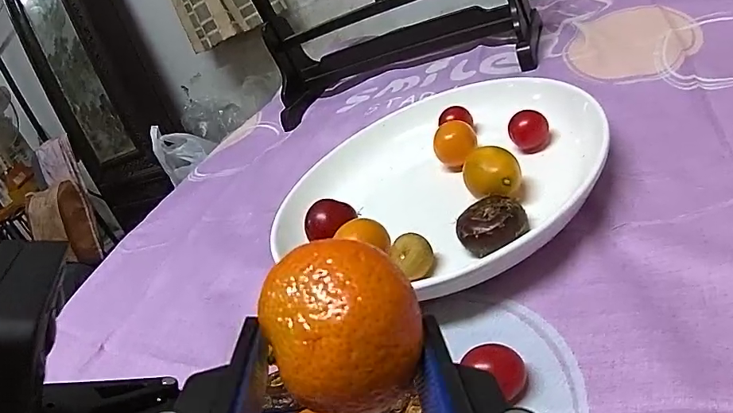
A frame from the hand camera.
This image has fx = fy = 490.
Q: If the photo were read like a map with north at the top, which of the red tomato at pixel column 507, row 364 or the dark brown fruit at pixel column 494, row 220 would be further north?
A: the dark brown fruit
Q: Suppose a laser rangefinder on the camera measures both. Which reflection returns sooner, the orange fruit at pixel column 339, row 313 or the red tomato at pixel column 507, row 364?
A: the orange fruit
Q: Which direction, as seen by the camera, would carry the orange fruit at pixel column 339, row 313 toward the dark brown fruit at pixel column 494, row 220 rather than away from it: left or right?
A: right
Q: Could the gripper sweep through the whole left half of the photo and hit the dark brown fruit at pixel column 494, row 220?
A: no
Q: If each object's y is its pixel distance from the top edge of the image, which is nearer zero, the dark brown fruit at pixel column 494, row 220 or the orange fruit at pixel column 339, row 313?
A: the dark brown fruit
